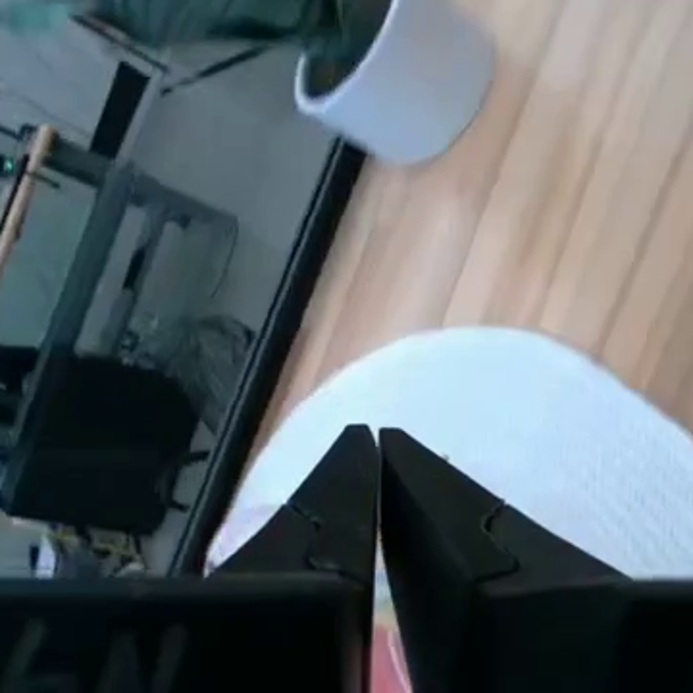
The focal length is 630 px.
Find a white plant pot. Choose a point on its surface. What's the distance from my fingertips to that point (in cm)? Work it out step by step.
Where the fingertips would meet: at (377, 462), depth ≈ 11.0 cm
White plant pot: at (401, 79), depth ≈ 32.6 cm
Ahead = object depth - fingertip depth = 32.6 - 11.0 = 21.6 cm
Right of the fingertips ≈ 3.3 cm
Down from the fingertips ≈ -16.2 cm
Straight-line distance = √(ahead² + right² + down²) = √(21.6² + 3.3² + (-16.2)²) = 27.2 cm
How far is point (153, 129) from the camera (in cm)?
416.1
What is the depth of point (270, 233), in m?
2.34
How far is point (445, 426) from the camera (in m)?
0.29
